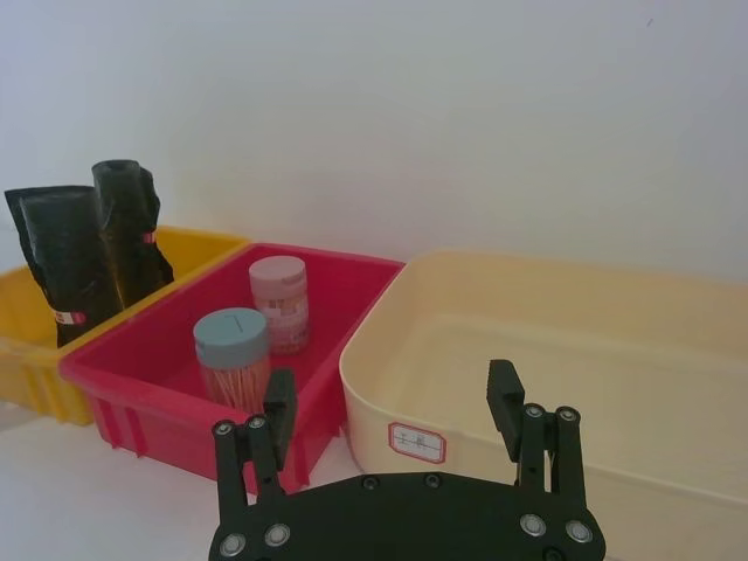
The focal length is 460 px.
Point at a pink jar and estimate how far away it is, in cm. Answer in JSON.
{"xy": [276, 277], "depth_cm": 38.7}
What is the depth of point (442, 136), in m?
0.46
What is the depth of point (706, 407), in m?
0.36
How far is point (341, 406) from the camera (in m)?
0.33
